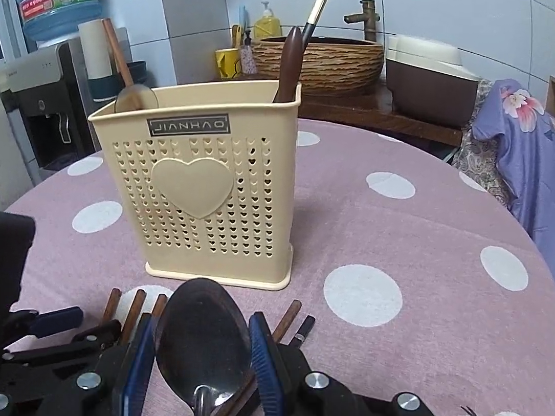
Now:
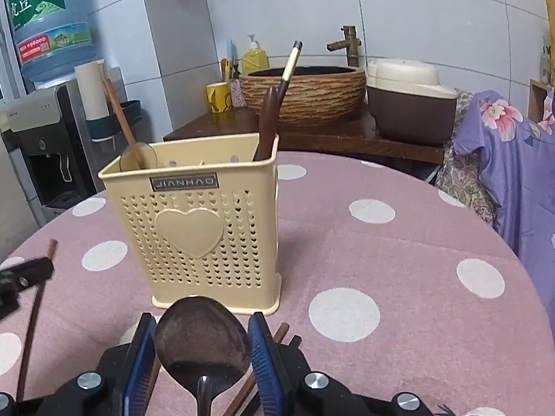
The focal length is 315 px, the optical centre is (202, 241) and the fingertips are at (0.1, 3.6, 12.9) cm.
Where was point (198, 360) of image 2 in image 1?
[198, 359]
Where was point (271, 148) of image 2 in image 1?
[293, 91]
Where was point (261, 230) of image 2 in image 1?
[277, 187]
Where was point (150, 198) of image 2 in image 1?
[147, 145]
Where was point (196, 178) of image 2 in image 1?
[203, 120]
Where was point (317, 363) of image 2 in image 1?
[332, 351]
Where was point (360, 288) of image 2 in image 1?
[381, 267]
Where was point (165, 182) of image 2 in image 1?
[165, 125]
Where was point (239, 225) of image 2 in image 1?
[252, 180]
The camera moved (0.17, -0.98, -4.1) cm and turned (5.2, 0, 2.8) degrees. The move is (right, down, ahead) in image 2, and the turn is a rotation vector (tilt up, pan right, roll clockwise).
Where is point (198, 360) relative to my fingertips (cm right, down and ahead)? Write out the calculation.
In image 1: (198, 359)
Lens distortion: too large to triangulate
Depth ≈ 11.0 cm
Right of the camera ≈ -0.1 cm
Down from the camera ≈ 4.4 cm
Offset = (right, down, depth) - fingertips = (-0.1, 4.4, 11.0) - (0.1, 3.6, 12.9) = (-0.2, 0.8, -1.9) cm
Between the fingers? yes
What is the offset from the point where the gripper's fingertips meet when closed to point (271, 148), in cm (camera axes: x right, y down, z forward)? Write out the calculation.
In image 1: (293, 91)
Lens distortion: too large to triangulate
Depth ≈ 24.5 cm
Right of the camera ≈ 5.6 cm
Down from the camera ≈ -7.6 cm
Offset = (right, down, depth) - fingertips = (5.6, -7.6, 24.5) - (0.1, 3.6, 12.9) = (5.5, -11.2, 11.6) cm
Between the fingers? no
